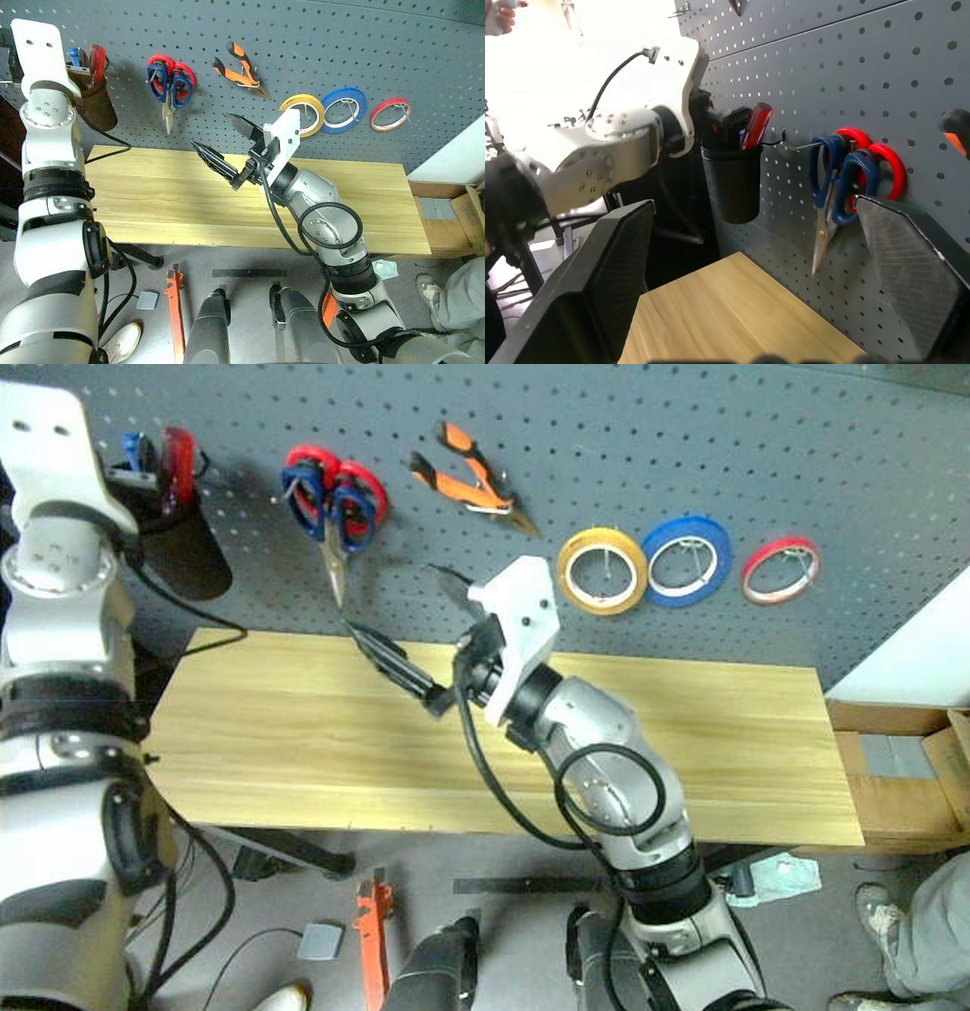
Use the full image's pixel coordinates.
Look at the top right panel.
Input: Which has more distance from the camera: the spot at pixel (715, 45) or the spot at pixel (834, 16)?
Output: spot at pixel (715, 45)
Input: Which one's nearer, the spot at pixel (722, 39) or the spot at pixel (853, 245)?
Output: spot at pixel (853, 245)
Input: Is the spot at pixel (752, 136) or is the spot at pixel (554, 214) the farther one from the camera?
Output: spot at pixel (752, 136)
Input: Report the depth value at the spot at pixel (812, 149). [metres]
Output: 0.314
